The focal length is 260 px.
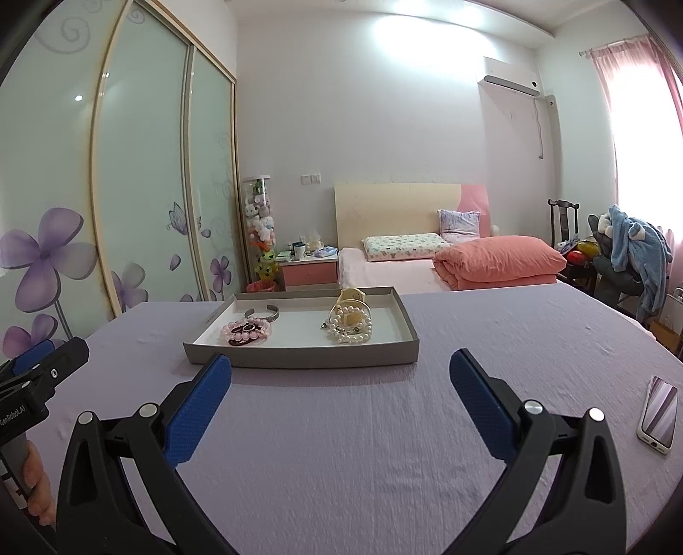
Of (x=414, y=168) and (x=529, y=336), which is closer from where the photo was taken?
(x=529, y=336)

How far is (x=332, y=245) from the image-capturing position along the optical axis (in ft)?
7.818

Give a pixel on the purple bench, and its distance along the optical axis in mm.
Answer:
(363, 427), 224 mm

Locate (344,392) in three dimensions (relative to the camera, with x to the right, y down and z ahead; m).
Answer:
(0.004, 0.129, 0.277)

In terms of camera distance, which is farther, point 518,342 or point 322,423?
point 518,342

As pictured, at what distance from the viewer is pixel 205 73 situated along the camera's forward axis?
4.450 ft

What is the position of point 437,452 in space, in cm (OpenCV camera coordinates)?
(8.4, 15.3, 18.2)

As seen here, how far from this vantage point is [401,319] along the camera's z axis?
41.1cm

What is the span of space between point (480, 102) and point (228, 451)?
303.6 centimetres

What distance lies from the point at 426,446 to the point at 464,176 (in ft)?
8.362

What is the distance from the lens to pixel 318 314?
47.5cm

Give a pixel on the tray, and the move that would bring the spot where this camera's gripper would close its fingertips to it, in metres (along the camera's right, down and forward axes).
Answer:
(299, 357), offset (-0.052, 0.062, 0.184)

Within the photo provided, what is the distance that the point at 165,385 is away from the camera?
0.277 meters

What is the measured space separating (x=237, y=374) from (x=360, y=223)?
206.2cm

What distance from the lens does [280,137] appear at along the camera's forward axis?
210.3 cm

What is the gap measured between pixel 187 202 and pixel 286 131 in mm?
1185

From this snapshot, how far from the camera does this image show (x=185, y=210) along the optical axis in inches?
55.14

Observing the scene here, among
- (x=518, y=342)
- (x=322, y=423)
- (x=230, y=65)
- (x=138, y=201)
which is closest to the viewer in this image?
(x=322, y=423)

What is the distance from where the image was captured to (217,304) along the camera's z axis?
558 millimetres
